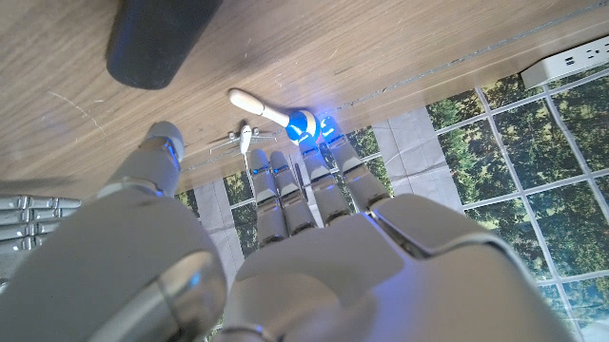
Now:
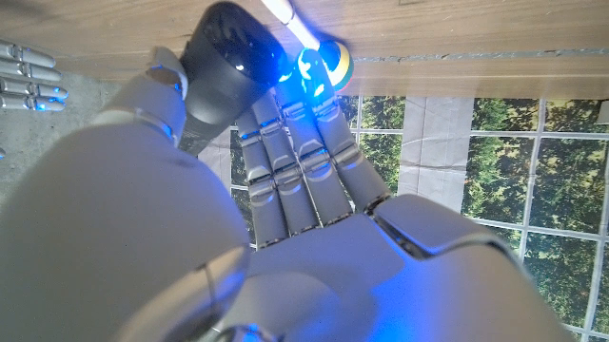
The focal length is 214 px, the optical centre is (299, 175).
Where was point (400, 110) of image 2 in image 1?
[371, 137]
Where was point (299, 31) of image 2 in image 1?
[270, 115]
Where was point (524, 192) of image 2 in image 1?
[504, 163]
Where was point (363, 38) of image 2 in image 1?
[319, 101]
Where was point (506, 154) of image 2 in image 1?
[472, 138]
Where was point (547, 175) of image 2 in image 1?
[513, 142]
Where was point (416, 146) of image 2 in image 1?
[397, 161]
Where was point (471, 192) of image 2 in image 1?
[461, 180]
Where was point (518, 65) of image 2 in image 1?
[440, 75]
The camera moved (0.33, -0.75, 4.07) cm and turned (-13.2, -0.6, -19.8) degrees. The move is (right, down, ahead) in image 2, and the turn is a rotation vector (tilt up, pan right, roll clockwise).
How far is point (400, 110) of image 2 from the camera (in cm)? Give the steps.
Match in image 1: (371, 137)
Lens distortion: small
With the camera's turn undone = (371, 137) rotated by (13.2, 0.6, 19.8) degrees = (395, 113)
Parallax in x = 395 − 400 = -5 px, too small to triangulate
Estimated depth ≈ 55.7 cm
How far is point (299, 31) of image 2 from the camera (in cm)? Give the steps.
Match in image 1: (270, 115)
Lens distortion: small, but non-square pixels can throw off triangulation
Estimated depth ≈ 22.2 cm
